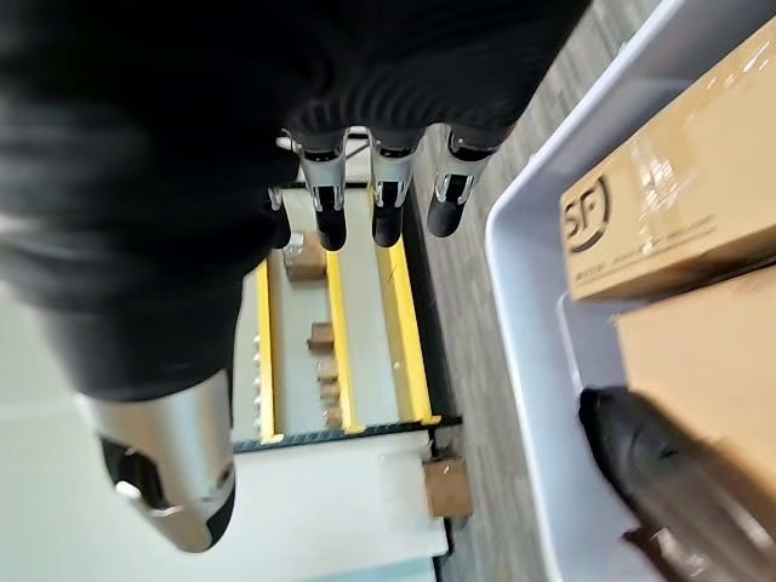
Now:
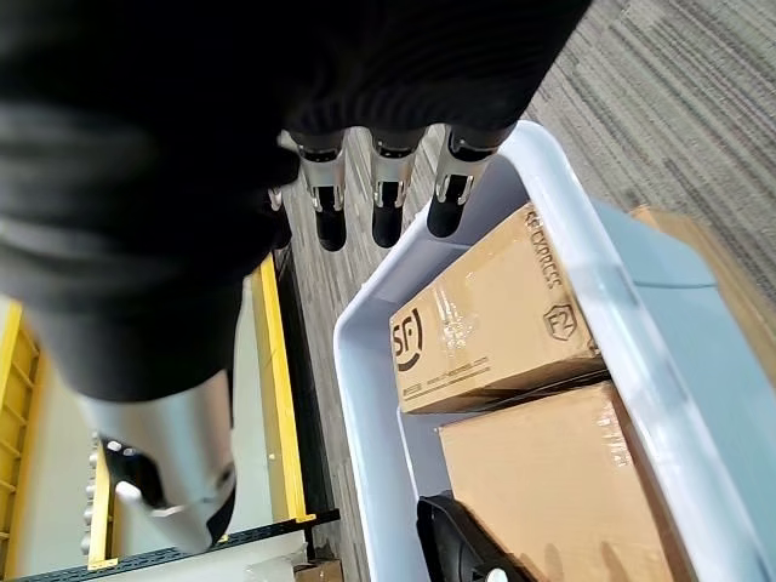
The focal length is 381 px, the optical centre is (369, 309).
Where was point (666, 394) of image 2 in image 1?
out of view
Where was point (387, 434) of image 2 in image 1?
[546, 327]
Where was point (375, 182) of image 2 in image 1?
on the gripper
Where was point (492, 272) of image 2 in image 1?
[734, 104]
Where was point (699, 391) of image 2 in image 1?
out of view
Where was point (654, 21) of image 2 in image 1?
out of view
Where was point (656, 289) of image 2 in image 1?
out of view
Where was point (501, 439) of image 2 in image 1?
[717, 317]
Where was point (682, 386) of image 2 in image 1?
out of view
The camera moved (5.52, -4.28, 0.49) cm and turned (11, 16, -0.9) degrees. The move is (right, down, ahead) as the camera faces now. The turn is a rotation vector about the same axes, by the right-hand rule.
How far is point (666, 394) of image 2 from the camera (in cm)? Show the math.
In image 1: out of view, so can't triangulate
Depth ≈ 17.2 cm
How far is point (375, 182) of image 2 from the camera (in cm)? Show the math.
In image 1: it moves with the camera, so can't triangulate
Depth ≈ 15.4 cm
